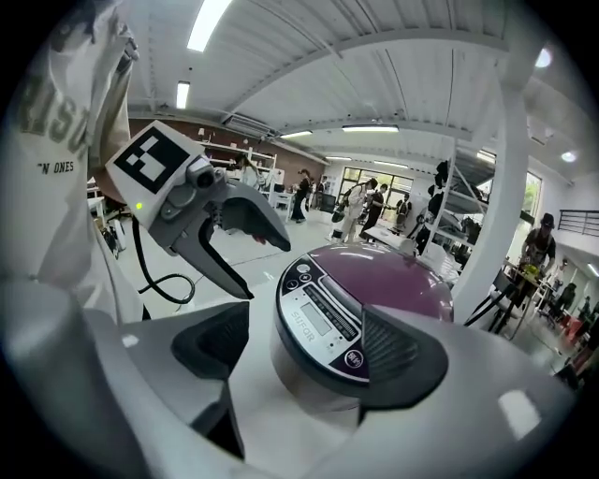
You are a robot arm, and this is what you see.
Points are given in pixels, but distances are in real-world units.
Pixel (303, 242) and pixel (287, 356) sit about 9.0 ft from each other.
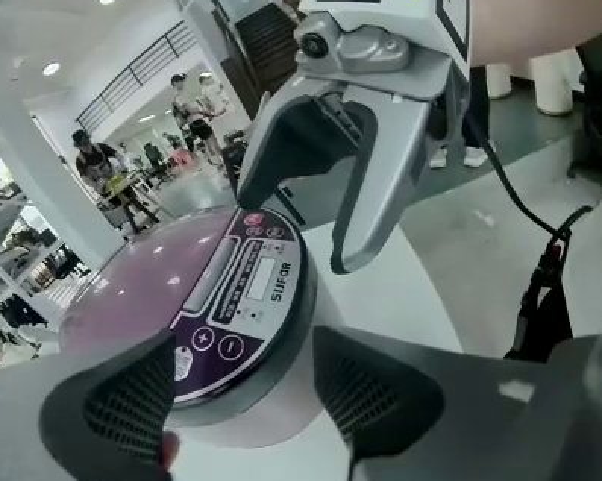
Pixel (329, 202) and pixel (241, 111) sit about 5.6 ft from each other.
